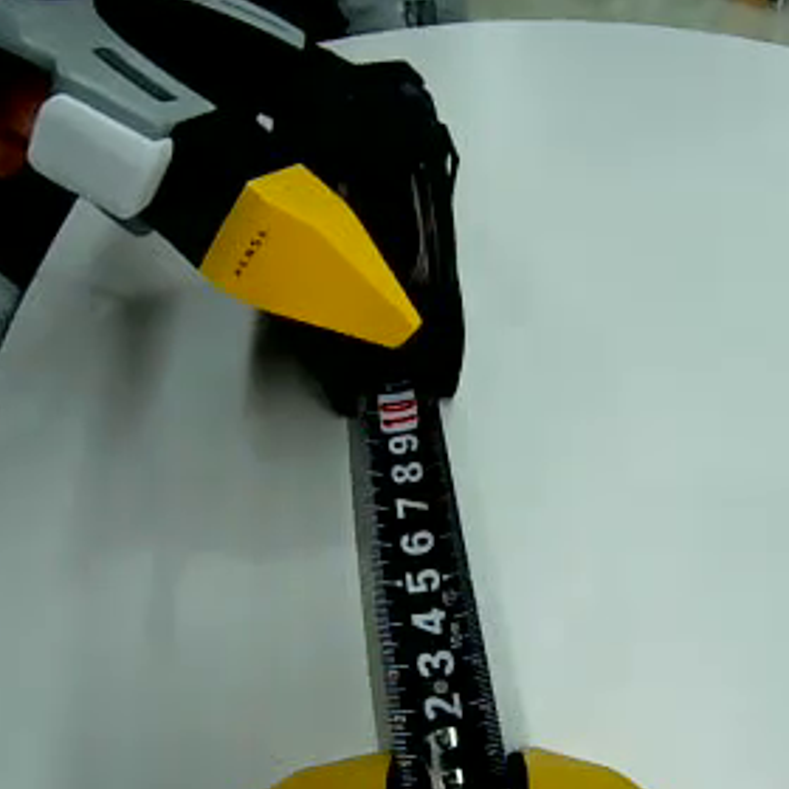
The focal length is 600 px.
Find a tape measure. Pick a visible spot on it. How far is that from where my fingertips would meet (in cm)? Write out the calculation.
Where the fingertips would meet: at (477, 729), depth: about 12.5 cm
Tape measure: at (446, 748), depth: about 10.6 cm
Ahead = object depth - fingertip depth = 10.6 - 12.5 = -1.9 cm
Right of the fingertips: about -0.7 cm
Down from the fingertips: about -0.6 cm
Distance = sqrt(ahead^2 + right^2 + down^2) = sqrt((-1.9)^2 + (-0.7)^2 + (-0.6)^2) = 2.1 cm
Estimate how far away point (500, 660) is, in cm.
13.7
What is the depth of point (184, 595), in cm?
15.1
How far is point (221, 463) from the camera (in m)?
0.17
